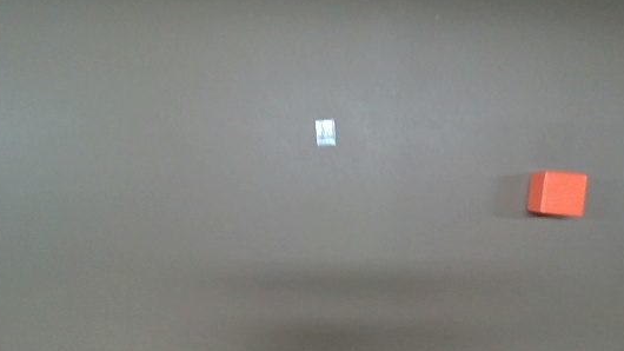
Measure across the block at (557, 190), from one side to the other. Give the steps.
Real size: about 5.1 cm
Opposite edges: (556, 214), (558, 171)
Apparent size = sqrt((558 - 556)^2 + (214 - 171)^2) = 43 px
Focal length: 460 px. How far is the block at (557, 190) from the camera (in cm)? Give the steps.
Distance = focal length * real size / apparent size = 460 * 5.1 / 43 = 54.6 cm
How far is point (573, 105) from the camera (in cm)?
56.4
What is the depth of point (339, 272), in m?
0.60
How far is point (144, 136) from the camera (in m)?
0.59
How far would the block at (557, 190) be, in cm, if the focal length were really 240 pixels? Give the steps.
Distance = focal length * real size / apparent size = 240 * 5.1 / 43 = 28.5 cm
